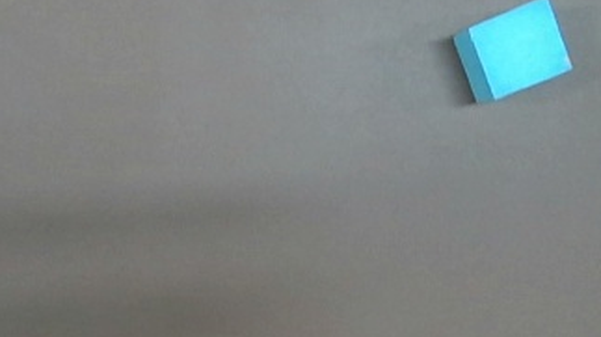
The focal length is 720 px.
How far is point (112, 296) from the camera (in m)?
0.646
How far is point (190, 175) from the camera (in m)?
0.627
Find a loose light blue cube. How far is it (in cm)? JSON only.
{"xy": [514, 49], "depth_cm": 53.9}
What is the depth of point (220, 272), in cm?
63.5
